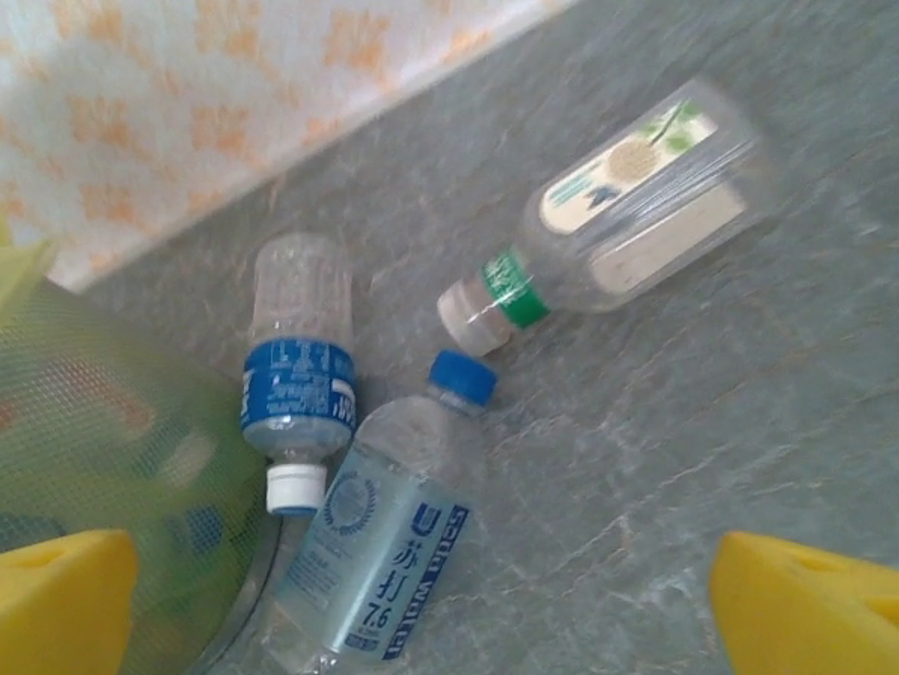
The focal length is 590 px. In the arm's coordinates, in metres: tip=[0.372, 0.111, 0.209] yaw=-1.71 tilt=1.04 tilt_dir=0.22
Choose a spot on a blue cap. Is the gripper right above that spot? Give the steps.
Blue cap: pixel (463, 374)
Where the gripper would land: (663, 612)
Gap right in the picture ≈ -0.064 m
Gap up in the picture ≈ 0.103 m
Picture right, in the arm's axes = (cos(yaw), sin(yaw)) = (cos(-1.71), sin(-1.71)) = (-0.139, -0.990)
Picture up, in the arm's axes = (-sin(yaw), cos(yaw)) = (0.990, -0.139)
Move = gap right * picture right + gap up * picture up = -0.064 * (-0.139, -0.990) + 0.103 * (0.990, -0.139) = (0.111, 0.049) m
Goal = tip + move = (0.372, 0.111) + (0.111, 0.049) = (0.483, 0.160) m
Distance to move = sqrt(0.111^2 + 0.049^2) = 0.121 m
Lined up (within 0.02 m)? 0.121 >= 0.02, so no
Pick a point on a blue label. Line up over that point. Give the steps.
Blue label: pixel (294, 377)
Where the gripper would land: (663, 612)
Gap right in the picture ≈ -0.154 m
Gap up in the picture ≈ 0.115 m
Picture right, in the arm's axes = (cos(yaw), sin(yaw)) = (cos(-1.71), sin(-1.71)) = (-0.139, -0.990)
Picture up, in the arm's axes = (-sin(yaw), cos(yaw)) = (0.990, -0.139)
Move = gap right * picture right + gap up * picture up = -0.154 * (-0.139, -0.990) + 0.115 * (0.990, -0.139) = (0.135, 0.136) m
Goal = tip + move = (0.372, 0.111) + (0.135, 0.136) = (0.507, 0.247) m
Distance to move = sqrt(0.135^2 + 0.136^2) = 0.192 m
Lined up already (within 0.02 m)? 0.192 >= 0.02, so no
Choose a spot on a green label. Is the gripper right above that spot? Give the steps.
Green label: pixel (505, 279)
Where the gripper would land: (663, 612)
Gap right in the picture ≈ -0.039 m
Gap up in the picture ≈ 0.148 m
Picture right, in the arm's axes = (cos(yaw), sin(yaw)) = (cos(-1.71), sin(-1.71)) = (-0.139, -0.990)
Picture up, in the arm's axes = (-sin(yaw), cos(yaw)) = (0.990, -0.139)
Move = gap right * picture right + gap up * picture up = -0.039 * (-0.139, -0.990) + 0.148 * (0.990, -0.139) = (0.152, 0.018) m
Goal = tip + move = (0.372, 0.111) + (0.152, 0.018) = (0.524, 0.129) m
Distance to move = sqrt(0.152^2 + 0.018^2) = 0.153 m
Lined up (within 0.02 m)? 0.153 >= 0.02, so no
